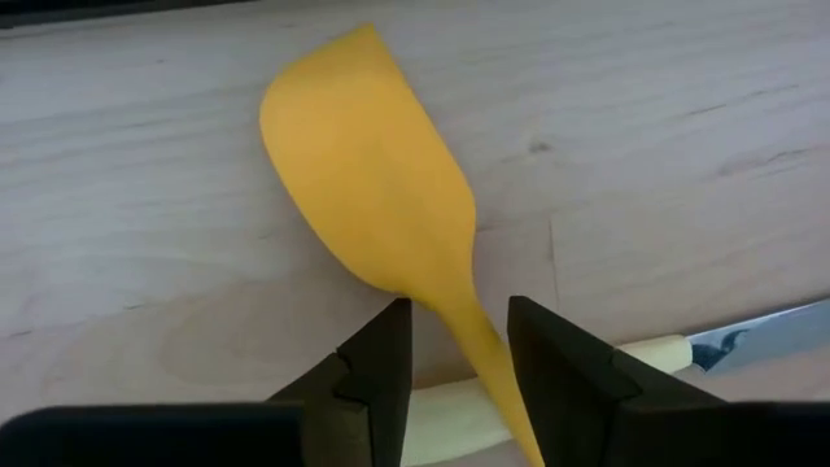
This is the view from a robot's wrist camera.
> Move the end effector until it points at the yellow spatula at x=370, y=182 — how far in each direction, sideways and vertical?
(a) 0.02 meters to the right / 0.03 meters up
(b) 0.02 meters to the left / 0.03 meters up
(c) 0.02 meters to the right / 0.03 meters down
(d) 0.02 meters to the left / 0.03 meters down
b
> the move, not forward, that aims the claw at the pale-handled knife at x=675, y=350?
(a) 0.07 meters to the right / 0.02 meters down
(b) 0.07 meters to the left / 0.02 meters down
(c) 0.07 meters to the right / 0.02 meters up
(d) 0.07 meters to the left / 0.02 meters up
a
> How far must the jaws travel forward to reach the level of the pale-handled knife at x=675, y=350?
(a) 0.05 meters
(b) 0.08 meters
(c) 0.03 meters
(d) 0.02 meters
d
